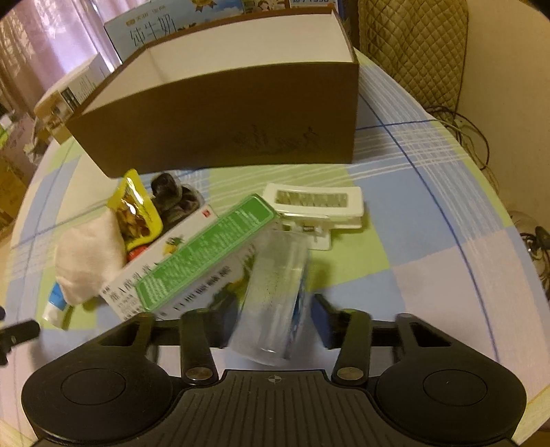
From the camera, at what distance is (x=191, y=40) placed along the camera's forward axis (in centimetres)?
33.1

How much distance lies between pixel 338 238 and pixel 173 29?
0.509 metres

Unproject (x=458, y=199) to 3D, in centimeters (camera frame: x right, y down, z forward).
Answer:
(18.9, -3.9, 21.3)

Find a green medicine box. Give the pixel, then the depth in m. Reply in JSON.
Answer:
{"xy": [206, 251], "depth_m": 0.168}

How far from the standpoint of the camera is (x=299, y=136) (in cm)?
23.2

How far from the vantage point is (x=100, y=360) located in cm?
5.3

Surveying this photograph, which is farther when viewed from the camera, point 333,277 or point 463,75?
point 463,75

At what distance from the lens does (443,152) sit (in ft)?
0.803

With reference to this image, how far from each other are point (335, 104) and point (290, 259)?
143mm

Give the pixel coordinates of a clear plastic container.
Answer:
(275,289)

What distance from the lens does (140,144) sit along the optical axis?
0.839ft

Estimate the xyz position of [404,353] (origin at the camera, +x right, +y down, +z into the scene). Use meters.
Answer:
(0.038, 0.034, 0.063)

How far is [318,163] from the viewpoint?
0.864 ft

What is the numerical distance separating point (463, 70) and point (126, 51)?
954 millimetres

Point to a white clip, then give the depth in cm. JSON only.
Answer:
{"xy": [316, 203], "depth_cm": 21.3}

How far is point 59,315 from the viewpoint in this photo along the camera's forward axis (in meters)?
0.207

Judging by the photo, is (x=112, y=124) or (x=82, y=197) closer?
(x=112, y=124)

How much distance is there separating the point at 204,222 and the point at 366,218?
14.2 cm

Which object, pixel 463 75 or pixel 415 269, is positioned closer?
pixel 415 269

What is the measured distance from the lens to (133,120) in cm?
22.1
